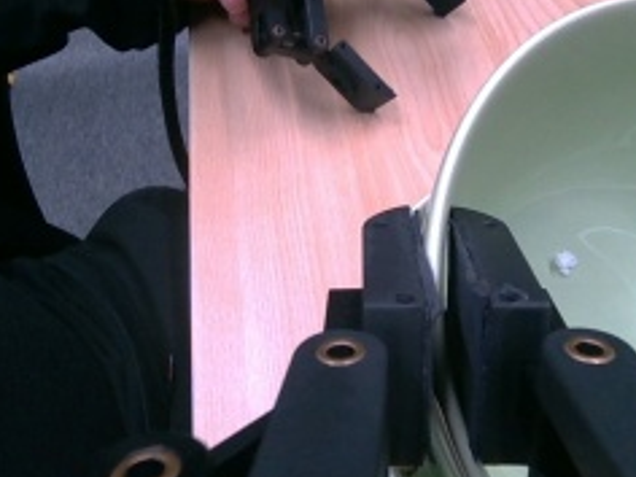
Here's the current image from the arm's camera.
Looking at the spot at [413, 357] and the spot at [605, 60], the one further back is the spot at [605, 60].
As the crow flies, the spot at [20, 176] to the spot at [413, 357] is 0.484 m.
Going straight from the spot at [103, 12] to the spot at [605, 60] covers 0.329 m.
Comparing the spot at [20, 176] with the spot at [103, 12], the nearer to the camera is the spot at [103, 12].
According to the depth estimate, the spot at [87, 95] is 1.421 m from the camera.
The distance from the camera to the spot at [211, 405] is 0.233 m.
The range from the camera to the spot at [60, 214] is 1.215 m.
